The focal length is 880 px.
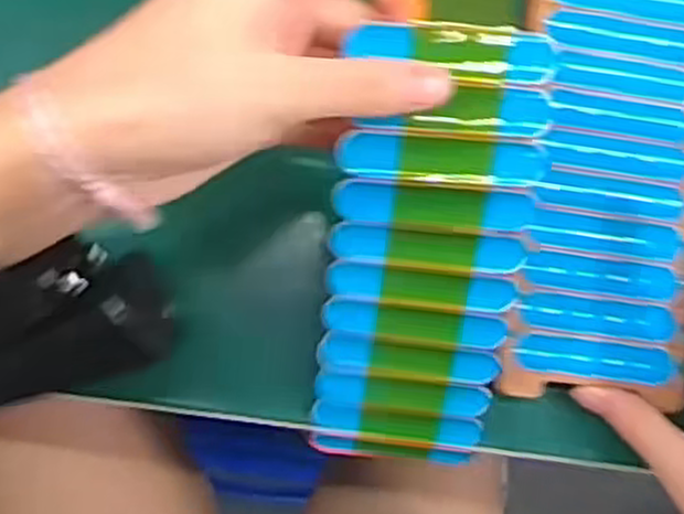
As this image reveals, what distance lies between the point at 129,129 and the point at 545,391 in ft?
0.617

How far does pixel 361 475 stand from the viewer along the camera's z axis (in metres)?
0.581

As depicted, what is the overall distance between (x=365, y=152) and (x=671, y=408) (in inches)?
6.37

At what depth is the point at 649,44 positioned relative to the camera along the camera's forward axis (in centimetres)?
34.1

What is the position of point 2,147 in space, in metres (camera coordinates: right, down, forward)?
(-0.081, -0.026, 0.219)

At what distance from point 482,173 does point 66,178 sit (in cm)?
12.0

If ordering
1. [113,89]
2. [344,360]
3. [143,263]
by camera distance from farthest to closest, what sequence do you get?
[344,360], [143,263], [113,89]

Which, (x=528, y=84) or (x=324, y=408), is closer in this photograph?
(x=528, y=84)

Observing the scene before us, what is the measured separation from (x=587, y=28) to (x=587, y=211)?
0.073 metres

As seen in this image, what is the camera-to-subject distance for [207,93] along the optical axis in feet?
0.741

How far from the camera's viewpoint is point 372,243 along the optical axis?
28.1 cm

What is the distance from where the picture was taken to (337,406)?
1.058 feet

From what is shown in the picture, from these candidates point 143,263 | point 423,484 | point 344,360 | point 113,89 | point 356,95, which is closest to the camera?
point 113,89

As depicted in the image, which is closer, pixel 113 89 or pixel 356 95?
pixel 113 89

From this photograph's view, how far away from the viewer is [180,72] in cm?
22.5

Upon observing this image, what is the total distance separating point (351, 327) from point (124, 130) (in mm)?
114

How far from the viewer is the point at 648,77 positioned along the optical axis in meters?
0.340

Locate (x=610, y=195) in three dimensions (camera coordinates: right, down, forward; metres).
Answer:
(0.104, -0.024, 0.334)

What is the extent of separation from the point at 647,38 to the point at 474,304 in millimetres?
138

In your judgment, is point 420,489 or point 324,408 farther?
point 420,489

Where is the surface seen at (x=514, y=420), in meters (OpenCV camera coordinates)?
(0.066, 0.063, 0.332)

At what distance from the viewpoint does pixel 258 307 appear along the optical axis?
344 millimetres

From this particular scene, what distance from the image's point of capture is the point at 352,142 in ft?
0.863
